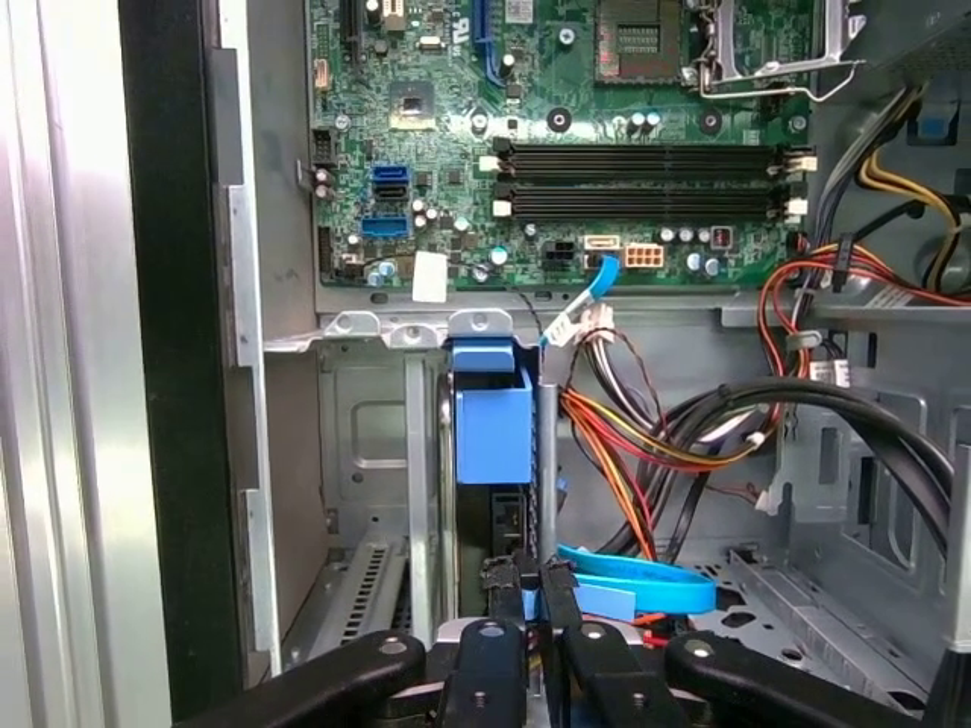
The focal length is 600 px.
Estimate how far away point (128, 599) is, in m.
0.33
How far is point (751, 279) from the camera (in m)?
0.31
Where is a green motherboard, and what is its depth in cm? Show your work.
Position in the image: (527, 140)
Edges: (313, 144), (804, 144)
Span in pixels = 804 − 313 = 491 px
True span ≈ 24.4 cm
Depth = focal length × true span / span in pixels = 600 × 24.4 / 491 = 29.8 cm
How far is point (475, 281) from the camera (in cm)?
30.2
